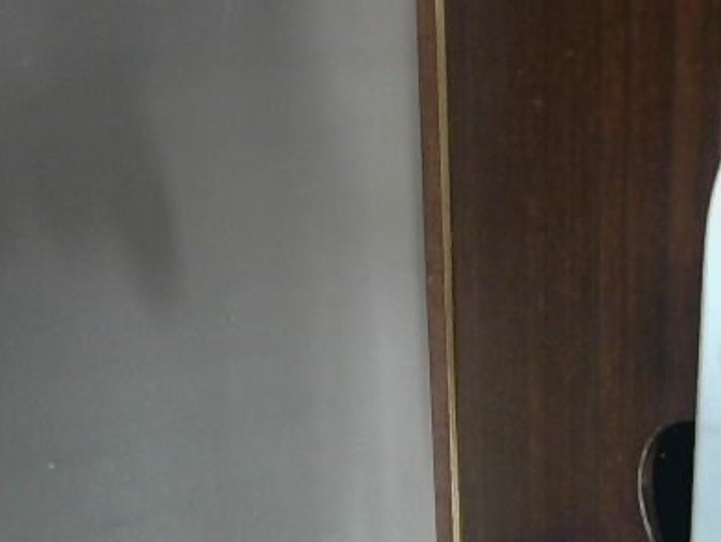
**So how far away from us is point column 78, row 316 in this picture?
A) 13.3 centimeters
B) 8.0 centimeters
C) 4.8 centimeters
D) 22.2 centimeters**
D

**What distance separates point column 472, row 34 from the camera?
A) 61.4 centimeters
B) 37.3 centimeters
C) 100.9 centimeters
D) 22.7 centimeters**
D

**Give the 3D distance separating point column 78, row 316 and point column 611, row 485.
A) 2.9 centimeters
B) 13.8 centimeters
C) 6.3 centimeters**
B

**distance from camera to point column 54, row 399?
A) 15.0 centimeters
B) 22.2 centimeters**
B

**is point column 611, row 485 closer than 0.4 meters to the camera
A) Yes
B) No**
A

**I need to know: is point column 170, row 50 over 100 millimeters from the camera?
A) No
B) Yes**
B

